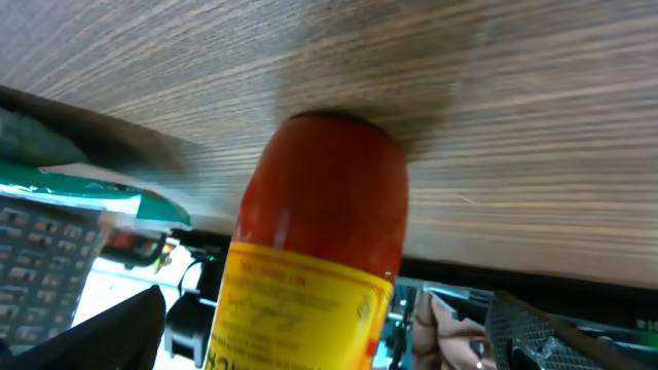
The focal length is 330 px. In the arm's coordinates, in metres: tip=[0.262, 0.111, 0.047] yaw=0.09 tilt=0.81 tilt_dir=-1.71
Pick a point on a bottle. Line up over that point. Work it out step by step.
Bottle: pixel (316, 248)
Where the gripper would land: (325, 306)
Offset right in the picture ≈ -0.006 m
Offset up in the picture ≈ 0.007 m
Picture right, in the arm's axes = (cos(yaw), sin(yaw)) = (cos(0.09), sin(0.09)) = (0.996, 0.090)
Picture up, in the arm's axes = (-sin(yaw), cos(yaw)) = (-0.090, 0.996)
Move = offset right × picture right + offset up × picture up = -0.006 × (0.996, 0.090) + 0.007 × (-0.090, 0.996) = (-0.007, 0.006) m
Goal = tip + move = (0.262, 0.111) + (-0.007, 0.006) = (0.255, 0.117) m
Distance to move = √((-0.007)² + 0.006²) = 0.009 m
Lined up already (within 0.02 m)? 0.009 < 0.02, so yes
